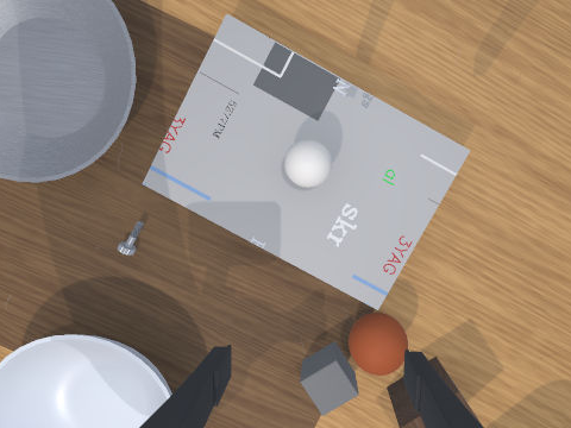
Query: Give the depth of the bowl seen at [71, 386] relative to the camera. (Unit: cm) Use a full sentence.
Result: The image puts the bowl seen at [71, 386] at a depth of 29.3 cm.
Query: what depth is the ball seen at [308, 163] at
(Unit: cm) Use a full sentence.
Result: The ball seen at [308, 163] appears at a camera distance of 20.6 cm.
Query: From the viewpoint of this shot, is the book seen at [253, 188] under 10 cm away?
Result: No.
